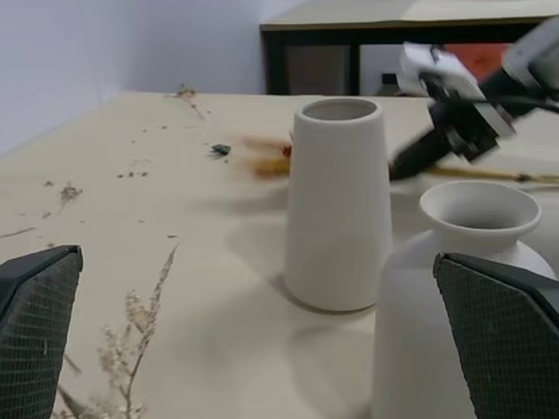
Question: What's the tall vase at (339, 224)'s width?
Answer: 2.6in

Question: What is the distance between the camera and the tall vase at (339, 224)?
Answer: 13.8in

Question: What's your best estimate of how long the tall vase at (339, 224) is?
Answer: 5.8in

